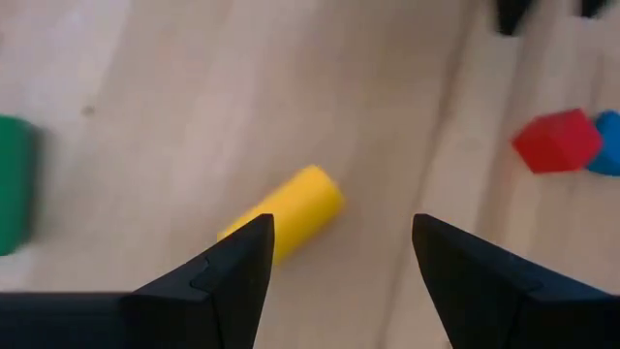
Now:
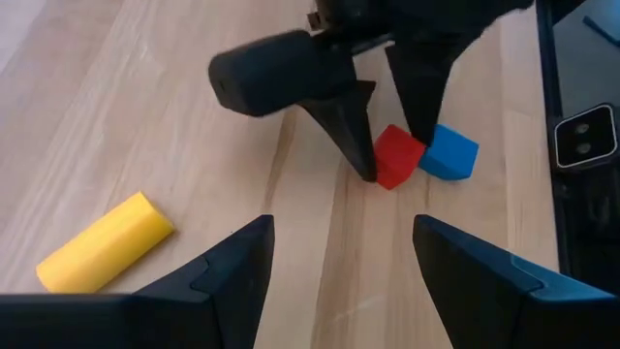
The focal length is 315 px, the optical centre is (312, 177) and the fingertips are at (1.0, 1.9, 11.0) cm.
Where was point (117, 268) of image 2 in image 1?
[300, 236]
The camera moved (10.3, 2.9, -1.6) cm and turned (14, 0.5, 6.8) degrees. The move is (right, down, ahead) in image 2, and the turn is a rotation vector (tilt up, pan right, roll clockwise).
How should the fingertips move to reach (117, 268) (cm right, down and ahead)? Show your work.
In image 1: (300, 236)
Lens distortion: small
Corrected for the turn = (300, 236) rotated by (-14, -0.5, -6.8) degrees = (309, 322)
Disparity in x = 309 - 117 = 192 px
Pixels from centre = 309 - 312 = -3 px
Depth = (focal length × move right - pixels from centre × move ahead) / disparity = (315 × 10.3 - (-3) × (-1.6)) / 192 = (3244.5 - 4.8) / 192 = 3239.7 / 192 = 16.9 cm
Right of the camera = (x - centre x) × depth / focal length = (117 - 312) × 16.9 / 315 = -10.5 cm
Down from the camera = (y - centre y) × depth / focal length = (268 - 177) × 16.9 / 315 = 4.9 cm
Offset = (right, down, depth) - fingertips = (-10.5, 4.9, 16.9) - (1.0, 1.9, 11.0) = (-11.5, 3.0, 5.9) cm
Between the fingers? no
